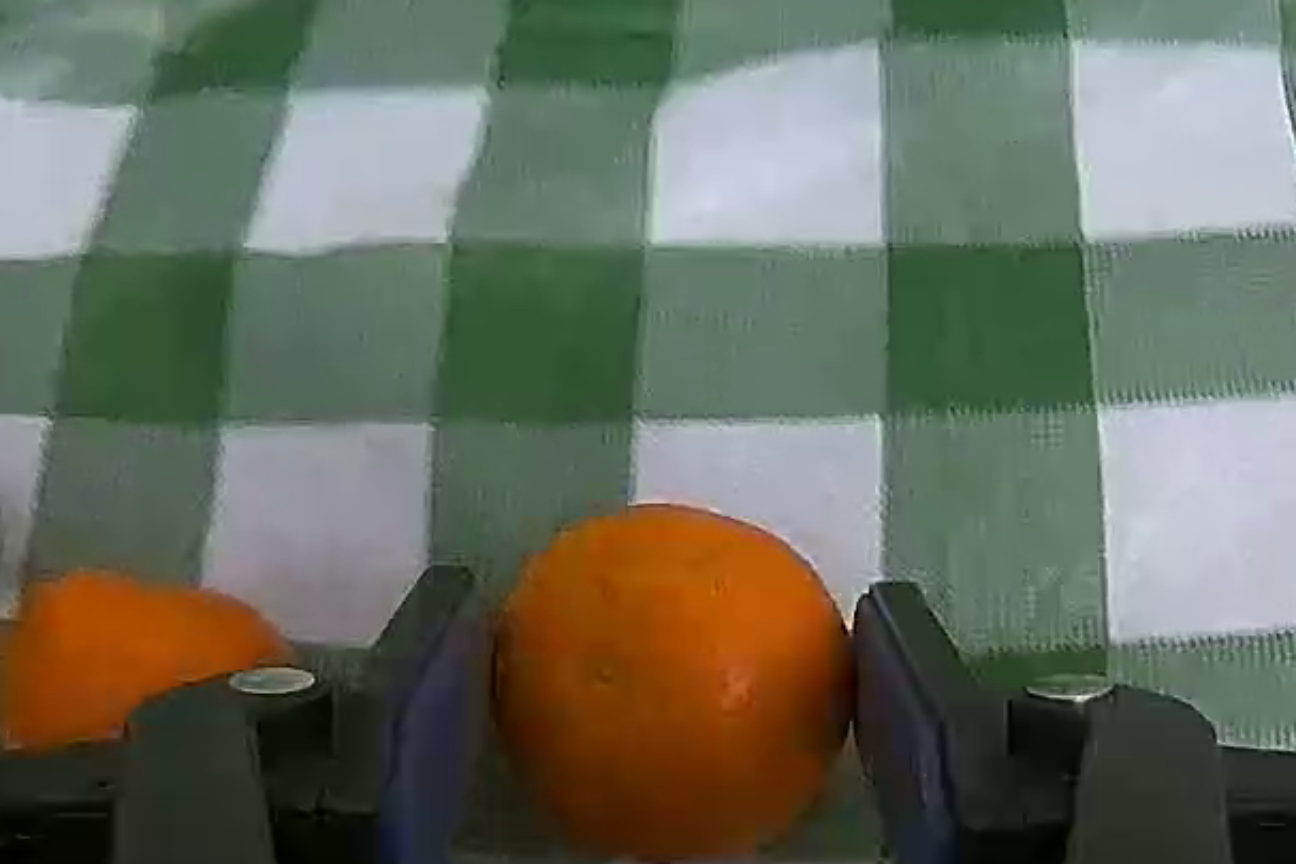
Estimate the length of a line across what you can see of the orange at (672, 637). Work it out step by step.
True size ≈ 3.3 cm
Edges: (672, 506), (672, 860)
Size in pixels = 860 - 506 = 354 px
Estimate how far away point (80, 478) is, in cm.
22.1
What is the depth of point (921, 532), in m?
0.199
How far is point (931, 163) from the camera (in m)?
0.228
